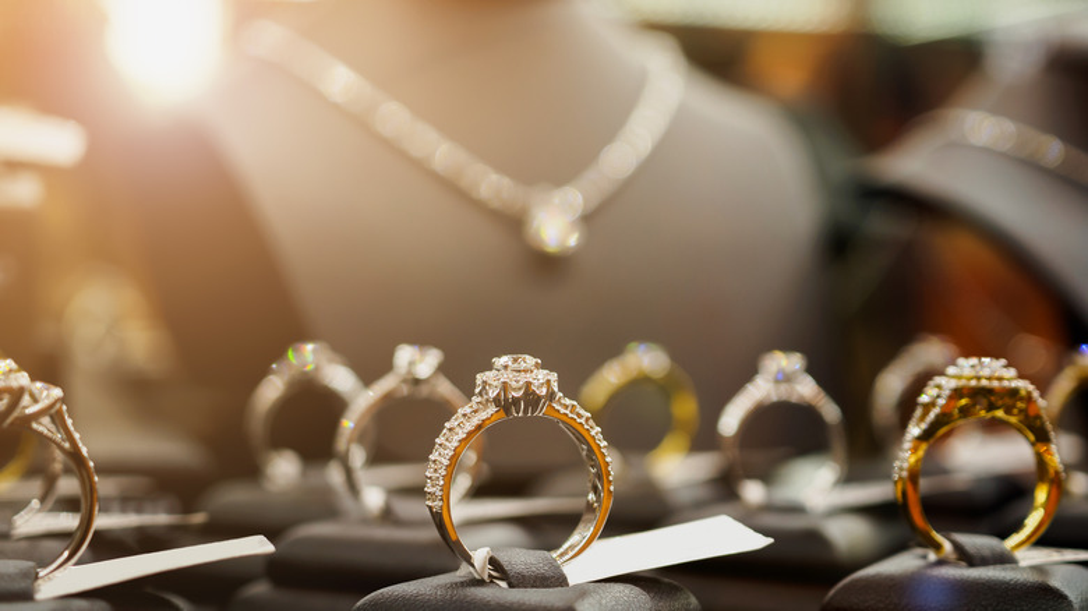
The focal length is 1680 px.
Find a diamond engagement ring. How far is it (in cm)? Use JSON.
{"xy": [518, 402], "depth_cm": 19.0}
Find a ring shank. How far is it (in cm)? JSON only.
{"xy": [592, 498], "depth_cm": 20.1}
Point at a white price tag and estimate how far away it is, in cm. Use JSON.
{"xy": [145, 567], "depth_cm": 17.9}
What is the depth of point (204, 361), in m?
0.288
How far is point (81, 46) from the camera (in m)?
0.288
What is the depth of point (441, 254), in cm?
29.7
